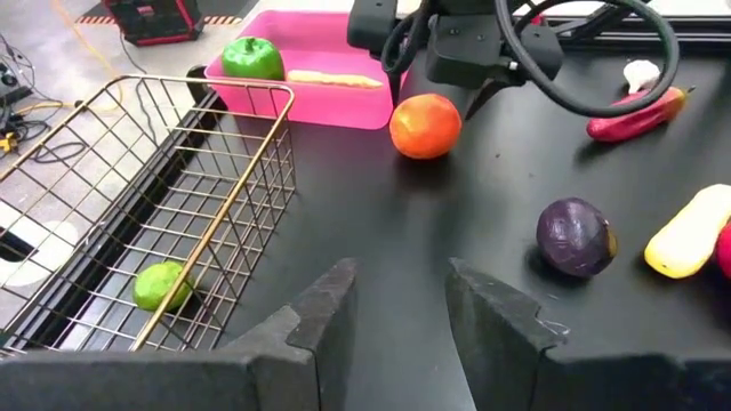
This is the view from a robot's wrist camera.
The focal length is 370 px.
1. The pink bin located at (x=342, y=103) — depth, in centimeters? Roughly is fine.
46
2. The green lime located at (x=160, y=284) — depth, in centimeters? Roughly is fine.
33
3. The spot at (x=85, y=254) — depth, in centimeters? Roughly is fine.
38
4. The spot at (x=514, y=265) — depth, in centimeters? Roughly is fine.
34
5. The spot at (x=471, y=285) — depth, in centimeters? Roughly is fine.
8
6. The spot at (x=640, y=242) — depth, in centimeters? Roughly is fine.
34
